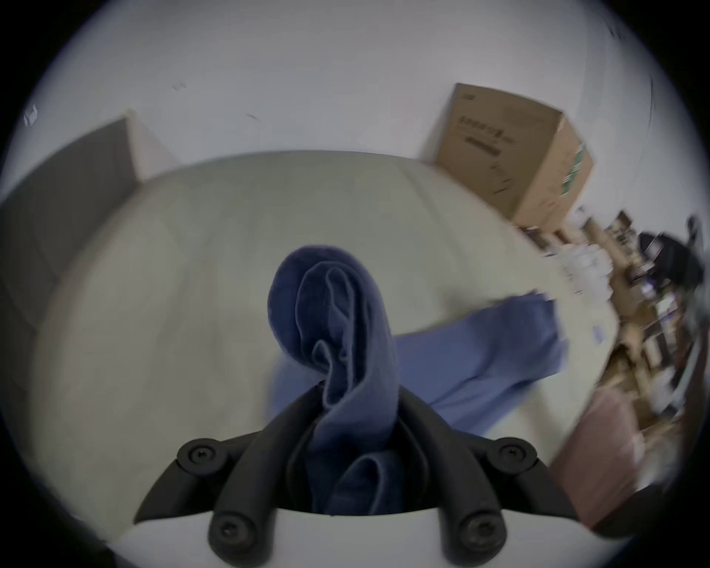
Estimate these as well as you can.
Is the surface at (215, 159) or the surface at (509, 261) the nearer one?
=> the surface at (509, 261)
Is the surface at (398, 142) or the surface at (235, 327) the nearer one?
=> the surface at (235, 327)
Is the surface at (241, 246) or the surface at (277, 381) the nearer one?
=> the surface at (277, 381)
